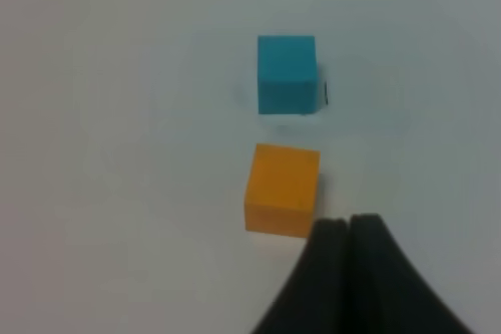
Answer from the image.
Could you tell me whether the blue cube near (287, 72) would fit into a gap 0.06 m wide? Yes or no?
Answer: yes
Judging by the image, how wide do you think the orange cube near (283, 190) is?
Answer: 0.041 m
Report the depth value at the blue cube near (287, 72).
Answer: 0.408 m
